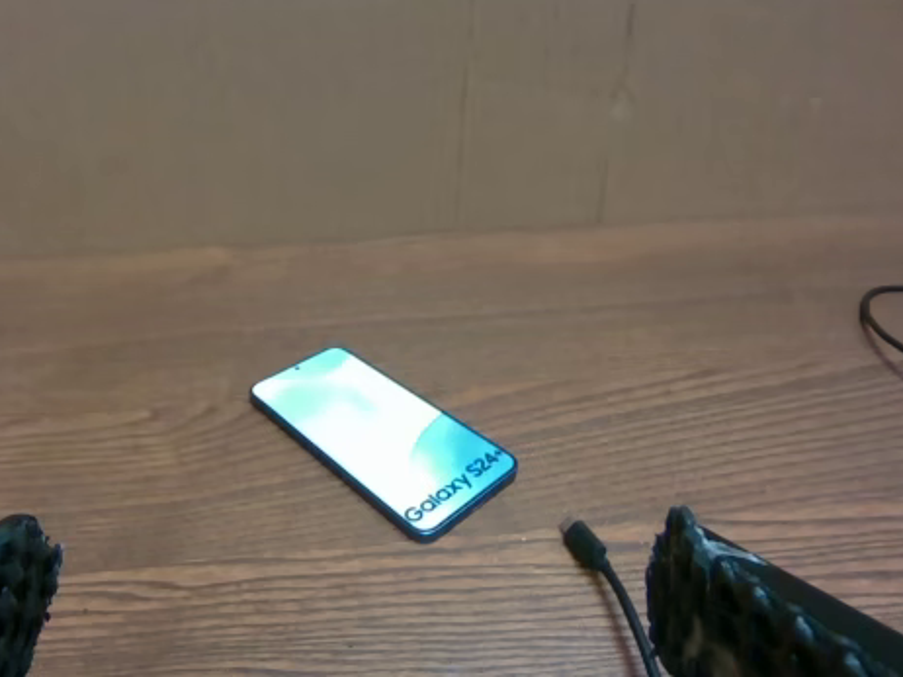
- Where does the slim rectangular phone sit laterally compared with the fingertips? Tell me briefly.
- From here, 35 mm right.
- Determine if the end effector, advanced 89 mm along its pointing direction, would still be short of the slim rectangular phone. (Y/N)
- Y
